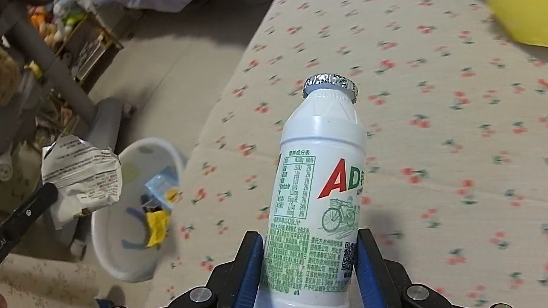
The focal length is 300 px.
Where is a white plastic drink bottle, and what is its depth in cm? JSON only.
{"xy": [317, 205], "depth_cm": 10.2}
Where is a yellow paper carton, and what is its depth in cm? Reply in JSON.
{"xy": [541, 10], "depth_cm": 17.6}
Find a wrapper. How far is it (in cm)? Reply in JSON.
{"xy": [83, 176], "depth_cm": 20.3}
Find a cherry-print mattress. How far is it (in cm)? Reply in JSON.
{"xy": [498, 187], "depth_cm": 18.1}
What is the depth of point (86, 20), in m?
1.131
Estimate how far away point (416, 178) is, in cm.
20.7
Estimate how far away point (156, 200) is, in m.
0.377
